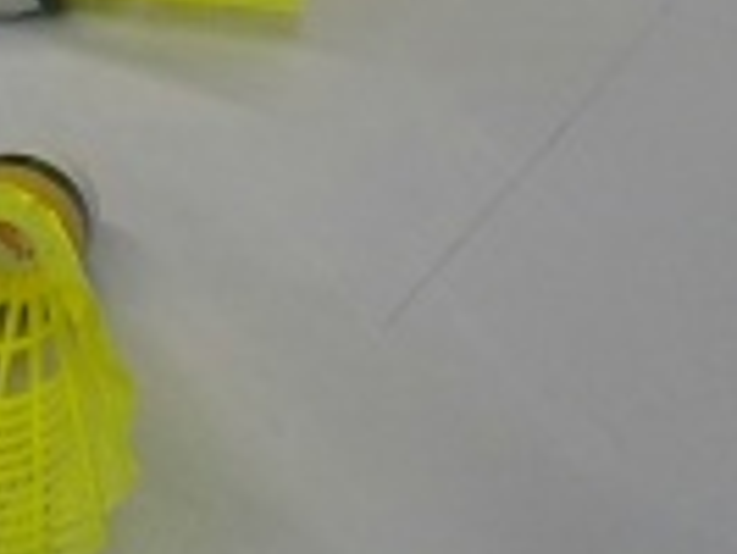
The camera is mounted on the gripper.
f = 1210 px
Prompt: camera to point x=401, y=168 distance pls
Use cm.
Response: Looks like 24.6 centimetres.

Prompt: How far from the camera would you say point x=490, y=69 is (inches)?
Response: Point x=490, y=69 sits about 10.9 inches away.

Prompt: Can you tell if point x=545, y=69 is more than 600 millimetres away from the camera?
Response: no

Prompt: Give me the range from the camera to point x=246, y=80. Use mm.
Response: Approximately 267 millimetres.

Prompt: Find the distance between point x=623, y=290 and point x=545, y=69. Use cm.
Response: approx 7.4 centimetres

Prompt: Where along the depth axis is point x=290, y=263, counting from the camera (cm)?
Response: I'd say 22.3 centimetres.

